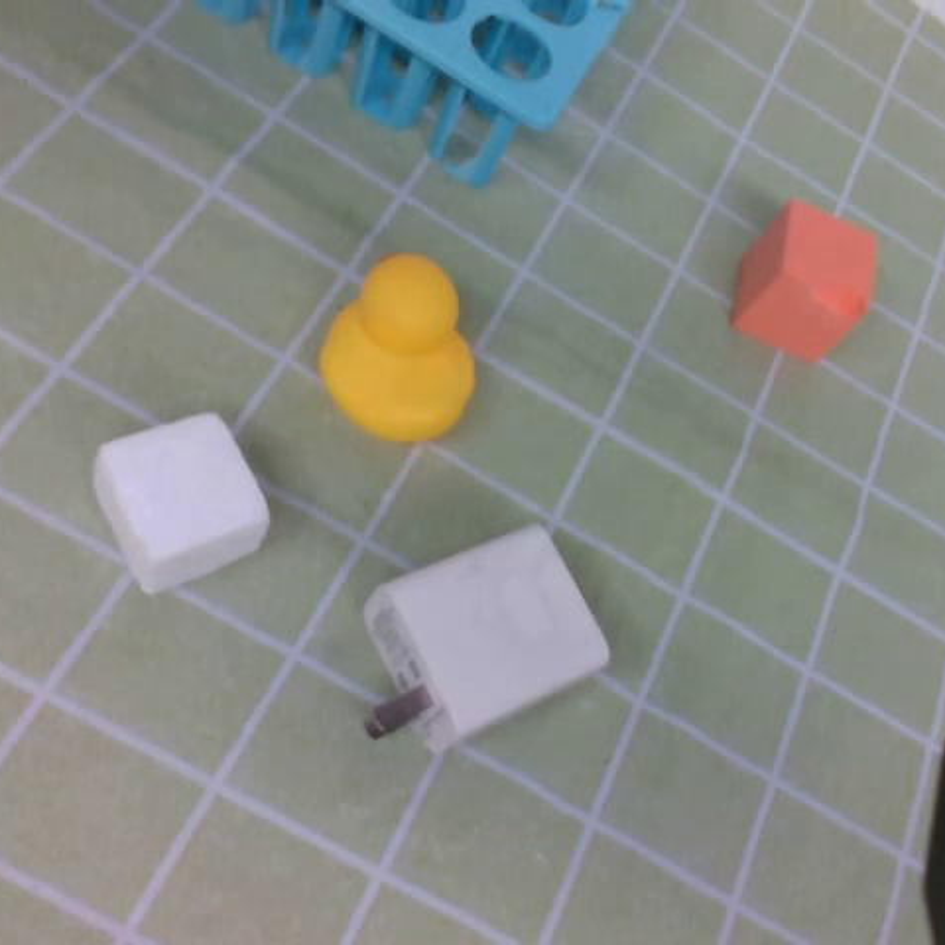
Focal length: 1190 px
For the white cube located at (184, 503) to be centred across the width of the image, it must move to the right.
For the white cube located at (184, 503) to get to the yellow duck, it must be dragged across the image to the right.
